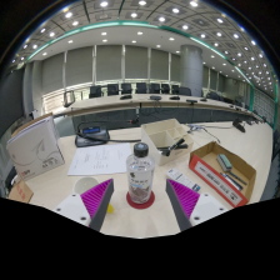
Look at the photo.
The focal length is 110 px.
**Question:** Give an estimate of the distance between the red coaster at (140, 205) and the open cardboard box at (225, 174). Give it in cm.
**Answer:** 39.6 cm

**Question:** Which of these is closer to the viewer: the open cardboard box at (225, 174) or the red coaster at (140, 205)?
**Answer:** The red coaster

**Question:** Let me know the depth of the pale worktop at (62, 185). Give it in cm.
**Answer:** 31.5 cm

**Question:** Pick the farther one: the spot at pixel (115, 86) or the spot at pixel (154, 193).
**Answer:** The spot at pixel (115, 86)

**Question:** Which is farther out, the spot at pixel (110, 89) or the spot at pixel (114, 125)?
**Answer:** The spot at pixel (110, 89)

